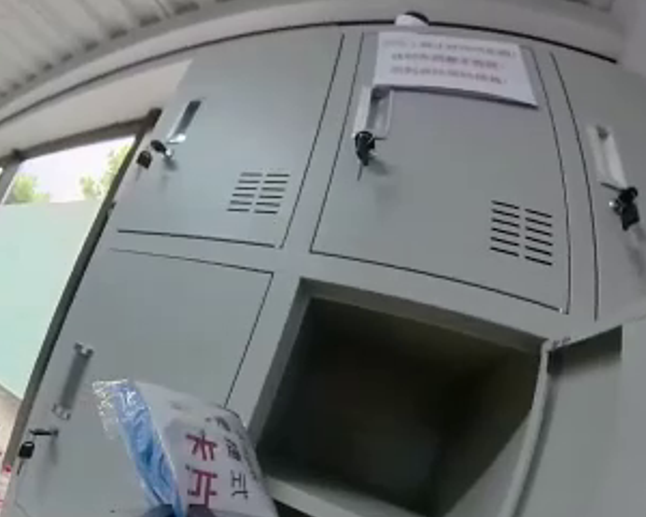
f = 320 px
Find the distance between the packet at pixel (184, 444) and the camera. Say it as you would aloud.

ten centimetres

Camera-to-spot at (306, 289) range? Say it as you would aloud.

thirty-six centimetres

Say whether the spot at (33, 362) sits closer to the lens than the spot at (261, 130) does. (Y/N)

N

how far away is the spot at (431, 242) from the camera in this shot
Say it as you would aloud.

thirty-five centimetres

